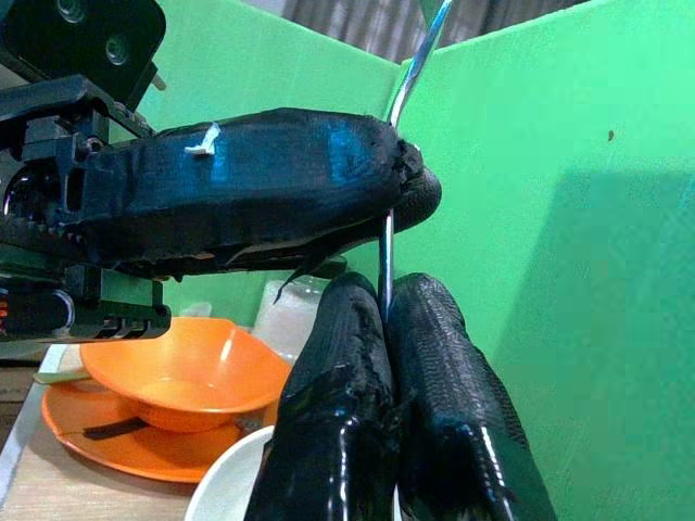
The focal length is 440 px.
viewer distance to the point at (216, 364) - 46cm
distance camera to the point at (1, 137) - 10cm
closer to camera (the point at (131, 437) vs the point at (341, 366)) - the point at (341, 366)
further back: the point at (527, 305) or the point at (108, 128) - the point at (527, 305)
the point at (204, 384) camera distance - 45cm
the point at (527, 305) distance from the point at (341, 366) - 32cm
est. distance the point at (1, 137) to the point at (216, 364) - 40cm
